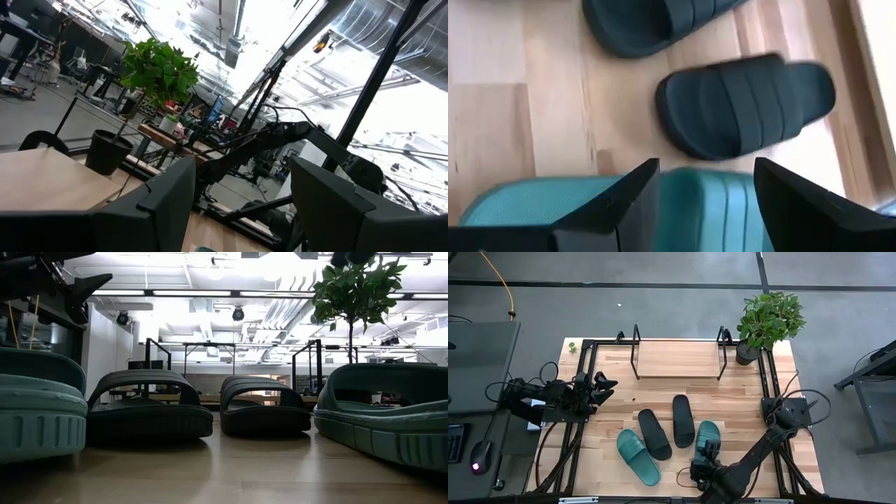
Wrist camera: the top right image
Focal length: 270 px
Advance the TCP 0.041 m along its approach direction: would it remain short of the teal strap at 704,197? Yes.
